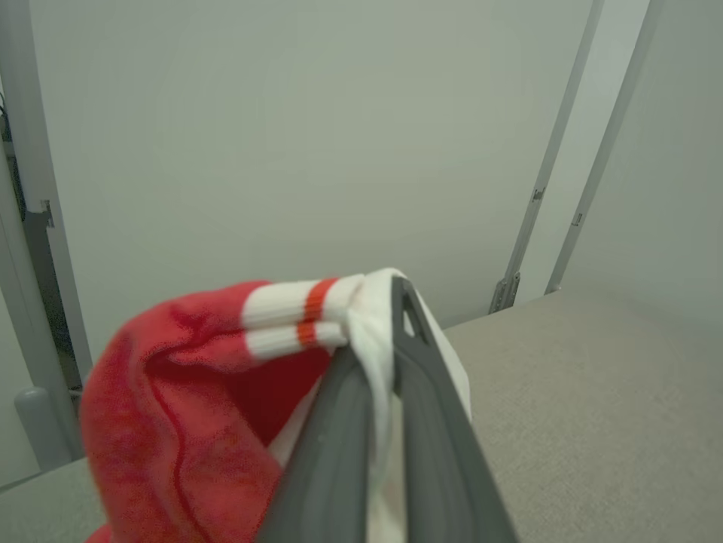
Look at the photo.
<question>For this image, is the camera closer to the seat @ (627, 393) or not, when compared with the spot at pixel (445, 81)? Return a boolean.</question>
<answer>true</answer>
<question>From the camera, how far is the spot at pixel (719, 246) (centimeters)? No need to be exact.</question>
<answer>Depth: 66 centimeters.</answer>
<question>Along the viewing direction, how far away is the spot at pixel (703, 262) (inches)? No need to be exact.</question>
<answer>Close to 27 inches.</answer>
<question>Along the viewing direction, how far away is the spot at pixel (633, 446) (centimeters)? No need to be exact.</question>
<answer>The depth is 35 centimeters.</answer>
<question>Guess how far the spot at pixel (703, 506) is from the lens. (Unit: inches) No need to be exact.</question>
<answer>Roughly 12 inches from the viewpoint.</answer>
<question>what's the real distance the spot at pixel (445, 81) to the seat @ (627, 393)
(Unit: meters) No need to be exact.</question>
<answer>0.57 meters</answer>
